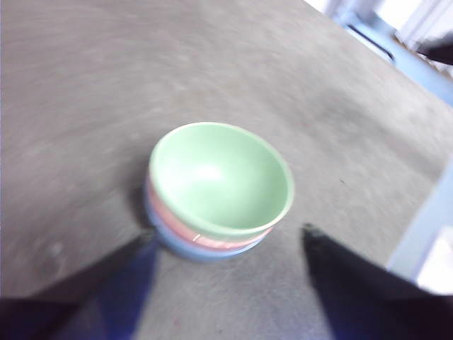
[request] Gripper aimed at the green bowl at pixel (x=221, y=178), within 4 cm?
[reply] no
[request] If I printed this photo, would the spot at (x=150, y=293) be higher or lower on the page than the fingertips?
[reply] lower
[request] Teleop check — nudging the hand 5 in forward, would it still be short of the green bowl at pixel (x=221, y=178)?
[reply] yes
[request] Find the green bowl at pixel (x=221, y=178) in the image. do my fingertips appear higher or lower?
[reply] lower
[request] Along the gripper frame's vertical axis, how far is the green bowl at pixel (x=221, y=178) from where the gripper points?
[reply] 8.8 cm down
